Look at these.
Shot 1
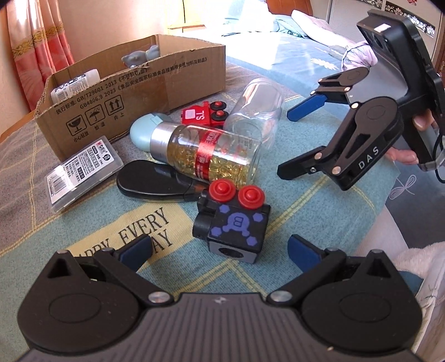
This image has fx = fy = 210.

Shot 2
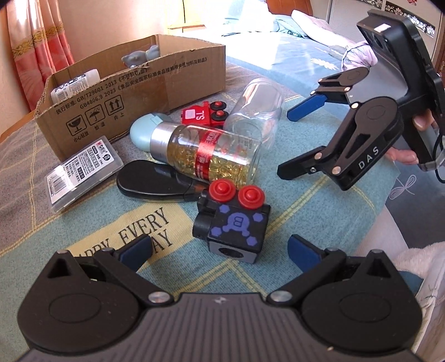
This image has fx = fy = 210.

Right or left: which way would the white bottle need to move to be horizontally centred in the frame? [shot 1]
right
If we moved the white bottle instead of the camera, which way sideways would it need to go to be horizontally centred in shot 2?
right
